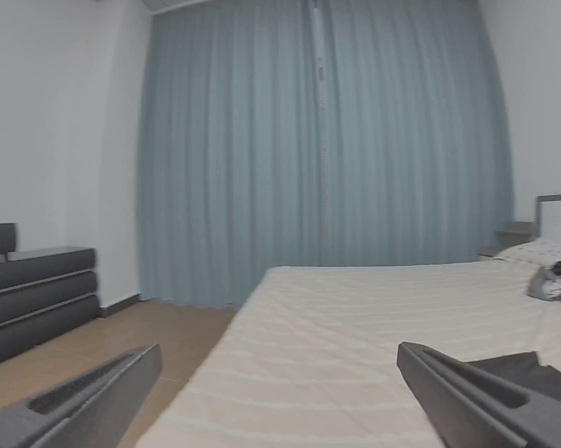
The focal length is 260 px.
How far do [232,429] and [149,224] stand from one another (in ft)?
6.99

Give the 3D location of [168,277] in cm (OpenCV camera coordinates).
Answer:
(-98.2, 47.2, 213.5)

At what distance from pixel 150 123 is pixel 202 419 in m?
2.39

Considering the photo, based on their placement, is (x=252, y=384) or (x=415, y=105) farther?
(x=415, y=105)

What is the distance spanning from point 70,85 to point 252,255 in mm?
2144

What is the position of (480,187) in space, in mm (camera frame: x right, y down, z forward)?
(1639, -294, 1784)

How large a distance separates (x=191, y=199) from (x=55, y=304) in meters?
1.29

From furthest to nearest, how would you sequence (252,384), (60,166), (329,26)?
1. (329,26)
2. (60,166)
3. (252,384)

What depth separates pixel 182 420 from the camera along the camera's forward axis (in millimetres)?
332

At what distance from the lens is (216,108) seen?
2.02m

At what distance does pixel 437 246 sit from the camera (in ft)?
6.05

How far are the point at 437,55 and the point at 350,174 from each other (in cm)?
137.6

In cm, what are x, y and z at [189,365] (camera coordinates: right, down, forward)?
(-47.5, 74.2, 120.0)

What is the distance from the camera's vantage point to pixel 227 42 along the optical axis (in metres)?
1.99

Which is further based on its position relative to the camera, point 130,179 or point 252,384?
point 130,179

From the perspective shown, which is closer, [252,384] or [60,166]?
[252,384]

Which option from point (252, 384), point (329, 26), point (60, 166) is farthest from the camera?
point (329, 26)

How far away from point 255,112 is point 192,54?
0.89m

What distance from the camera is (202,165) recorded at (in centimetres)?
205.5

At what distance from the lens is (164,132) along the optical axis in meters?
2.09

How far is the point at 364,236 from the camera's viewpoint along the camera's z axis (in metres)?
1.92

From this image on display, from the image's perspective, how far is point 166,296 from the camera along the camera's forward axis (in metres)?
2.15

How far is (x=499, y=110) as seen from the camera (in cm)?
172.0
